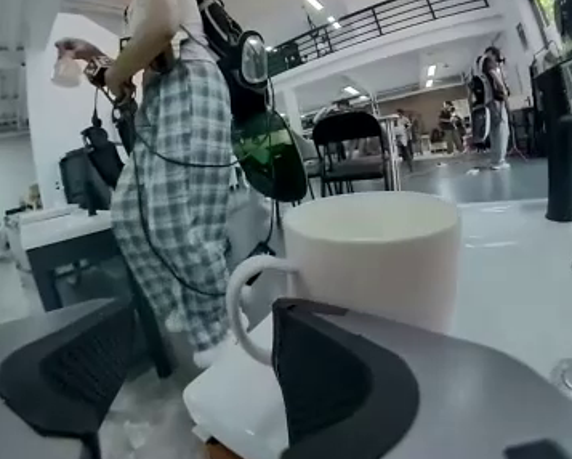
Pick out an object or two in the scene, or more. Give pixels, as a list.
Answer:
- white mug (375, 259)

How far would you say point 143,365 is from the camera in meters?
1.000

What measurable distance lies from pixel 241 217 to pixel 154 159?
2161 mm

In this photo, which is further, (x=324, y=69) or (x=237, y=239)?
(x=324, y=69)

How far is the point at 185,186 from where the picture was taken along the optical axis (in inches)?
21.52

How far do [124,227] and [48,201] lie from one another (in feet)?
7.411

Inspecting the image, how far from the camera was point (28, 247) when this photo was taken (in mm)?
453

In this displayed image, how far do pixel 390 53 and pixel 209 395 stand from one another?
20.352 feet

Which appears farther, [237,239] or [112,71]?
[237,239]

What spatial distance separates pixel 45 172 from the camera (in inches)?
64.09

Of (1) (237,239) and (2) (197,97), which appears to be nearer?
(2) (197,97)

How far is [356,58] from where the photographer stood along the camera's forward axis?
4740mm

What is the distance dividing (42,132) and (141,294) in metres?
2.393

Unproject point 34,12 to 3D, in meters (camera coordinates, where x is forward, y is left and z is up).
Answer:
(0.788, 2.063, 1.884)

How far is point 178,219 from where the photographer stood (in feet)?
1.817

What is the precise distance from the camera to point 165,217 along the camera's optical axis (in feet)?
1.783

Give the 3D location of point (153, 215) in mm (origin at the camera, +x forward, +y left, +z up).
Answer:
(537, 324, 25)

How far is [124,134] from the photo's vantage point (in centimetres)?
116.6
